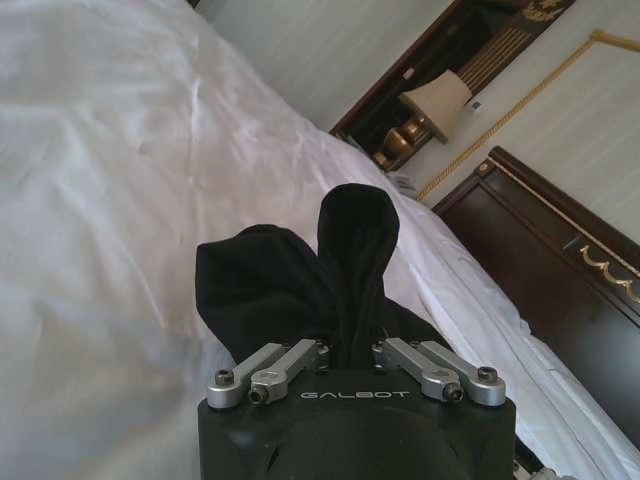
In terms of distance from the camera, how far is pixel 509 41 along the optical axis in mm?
2640

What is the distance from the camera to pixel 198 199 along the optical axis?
1.333 feet

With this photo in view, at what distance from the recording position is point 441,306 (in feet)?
2.786

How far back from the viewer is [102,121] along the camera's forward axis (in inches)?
15.20

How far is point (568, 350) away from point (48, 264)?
6.019ft

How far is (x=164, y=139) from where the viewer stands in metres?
0.449

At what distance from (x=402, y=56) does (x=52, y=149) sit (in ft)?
12.195

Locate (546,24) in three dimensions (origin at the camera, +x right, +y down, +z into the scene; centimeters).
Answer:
(142.5, -139.8, 248.5)

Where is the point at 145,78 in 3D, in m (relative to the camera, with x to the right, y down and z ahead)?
(-0.237, -0.224, 0.528)

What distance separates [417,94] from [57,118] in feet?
7.979

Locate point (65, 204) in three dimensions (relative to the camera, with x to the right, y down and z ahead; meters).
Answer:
(-0.175, -0.027, 0.267)

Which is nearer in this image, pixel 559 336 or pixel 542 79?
pixel 559 336

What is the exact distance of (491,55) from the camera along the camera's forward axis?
8.870 ft

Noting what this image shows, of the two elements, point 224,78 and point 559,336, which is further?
point 559,336

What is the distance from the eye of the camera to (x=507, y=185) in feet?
6.962

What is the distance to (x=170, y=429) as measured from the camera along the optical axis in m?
0.217

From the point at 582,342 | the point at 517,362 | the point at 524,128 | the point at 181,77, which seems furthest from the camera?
the point at 524,128

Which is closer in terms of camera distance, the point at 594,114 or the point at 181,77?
the point at 181,77

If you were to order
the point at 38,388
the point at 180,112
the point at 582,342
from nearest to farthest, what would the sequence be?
the point at 38,388
the point at 180,112
the point at 582,342

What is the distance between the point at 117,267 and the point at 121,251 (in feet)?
0.054

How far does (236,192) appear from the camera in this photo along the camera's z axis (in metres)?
0.511

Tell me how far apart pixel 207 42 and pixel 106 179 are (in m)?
0.886

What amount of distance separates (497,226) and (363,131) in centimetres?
202.4
